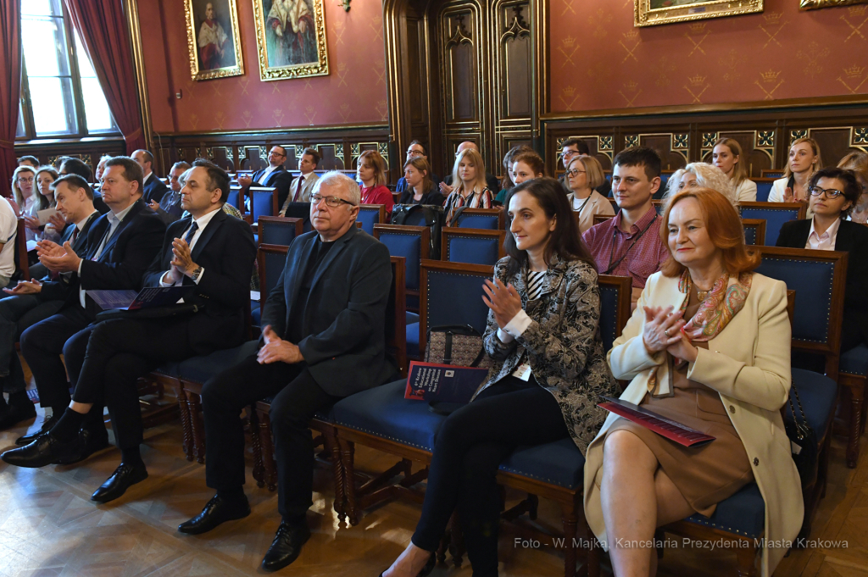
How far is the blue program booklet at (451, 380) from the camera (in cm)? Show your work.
Endpoints: (409, 370), (485, 378)
Actual size ≈ 25.9 cm
Size in pixels = √((485 - 409)² + (378 - 370)²) = 76 px
Focal length ≈ 690 px
Depth = focal length · actual size / size in pixels = 690 · 25.9 / 76 = 235.1 cm
